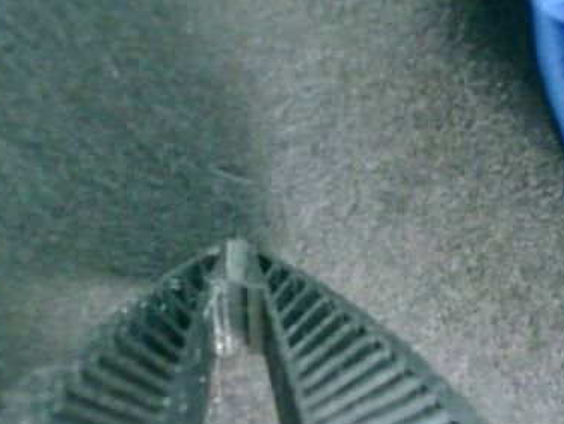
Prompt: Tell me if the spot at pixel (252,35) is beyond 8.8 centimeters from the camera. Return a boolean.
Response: True

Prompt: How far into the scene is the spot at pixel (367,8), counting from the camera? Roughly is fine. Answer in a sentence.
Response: The camera sees the spot at pixel (367,8) at a depth of 16 centimeters.

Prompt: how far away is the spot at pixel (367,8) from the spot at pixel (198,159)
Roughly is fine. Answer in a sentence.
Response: The vector from the spot at pixel (198,159) to the spot at pixel (367,8) has a length of 5 centimeters.

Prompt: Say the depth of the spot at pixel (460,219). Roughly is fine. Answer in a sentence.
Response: Relative to the camera, the spot at pixel (460,219) sits at a depth of 17 centimeters.

